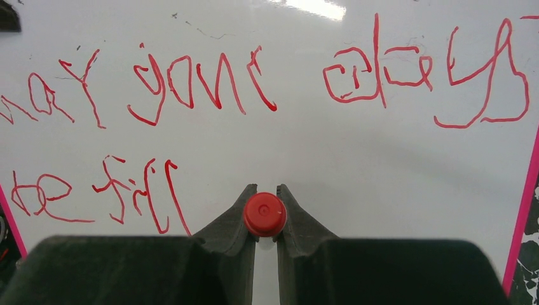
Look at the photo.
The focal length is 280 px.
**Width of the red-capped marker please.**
1.5 cm

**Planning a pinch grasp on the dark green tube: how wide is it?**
There isn't a dark green tube in this view.

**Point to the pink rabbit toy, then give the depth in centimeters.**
There isn't a pink rabbit toy in this view.

